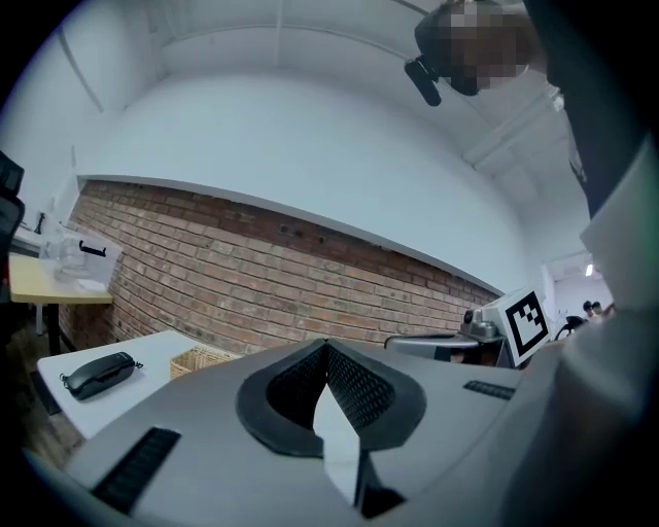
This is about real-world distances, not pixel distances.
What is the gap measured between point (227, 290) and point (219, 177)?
1.719 feet

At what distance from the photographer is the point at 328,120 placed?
0.779 metres

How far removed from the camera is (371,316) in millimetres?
759

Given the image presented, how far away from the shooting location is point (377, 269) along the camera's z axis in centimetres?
81.6

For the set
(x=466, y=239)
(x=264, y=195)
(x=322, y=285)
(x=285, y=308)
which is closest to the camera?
(x=264, y=195)

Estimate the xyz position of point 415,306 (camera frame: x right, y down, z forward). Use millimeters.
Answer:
(510, 246, 832)

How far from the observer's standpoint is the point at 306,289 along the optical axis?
71.4 cm

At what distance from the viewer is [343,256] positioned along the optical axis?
78.4cm

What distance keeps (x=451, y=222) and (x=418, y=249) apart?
41.9 cm

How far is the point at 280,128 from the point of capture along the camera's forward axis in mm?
690

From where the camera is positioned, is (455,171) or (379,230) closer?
(379,230)

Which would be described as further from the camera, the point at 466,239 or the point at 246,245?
the point at 466,239

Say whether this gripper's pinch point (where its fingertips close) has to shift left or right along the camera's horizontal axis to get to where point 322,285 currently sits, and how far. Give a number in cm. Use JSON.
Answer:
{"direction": "left", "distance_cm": 3.8}

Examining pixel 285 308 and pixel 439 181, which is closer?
pixel 285 308

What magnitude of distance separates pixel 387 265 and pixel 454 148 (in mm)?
1628

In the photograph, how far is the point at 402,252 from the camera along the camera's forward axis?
31.42 inches

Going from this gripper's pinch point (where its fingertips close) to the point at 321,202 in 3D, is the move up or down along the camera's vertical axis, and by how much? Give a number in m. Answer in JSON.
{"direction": "up", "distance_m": 0.330}

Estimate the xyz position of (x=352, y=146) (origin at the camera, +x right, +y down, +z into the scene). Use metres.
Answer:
(0.137, -0.688, 0.769)

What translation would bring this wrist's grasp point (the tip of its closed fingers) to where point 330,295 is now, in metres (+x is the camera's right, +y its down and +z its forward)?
(-0.003, 0.096, 0.622)

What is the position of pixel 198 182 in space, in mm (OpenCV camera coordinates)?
(-604, -380, 541)

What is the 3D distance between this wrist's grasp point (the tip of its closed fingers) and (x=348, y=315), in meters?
0.660

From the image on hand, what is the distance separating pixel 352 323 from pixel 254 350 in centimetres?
47.6

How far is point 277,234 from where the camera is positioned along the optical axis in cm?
72.9

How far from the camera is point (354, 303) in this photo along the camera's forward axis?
0.753 m

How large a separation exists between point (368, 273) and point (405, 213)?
0.379 m

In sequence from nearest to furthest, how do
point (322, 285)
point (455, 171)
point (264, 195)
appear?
point (264, 195) → point (322, 285) → point (455, 171)

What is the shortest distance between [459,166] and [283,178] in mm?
1627
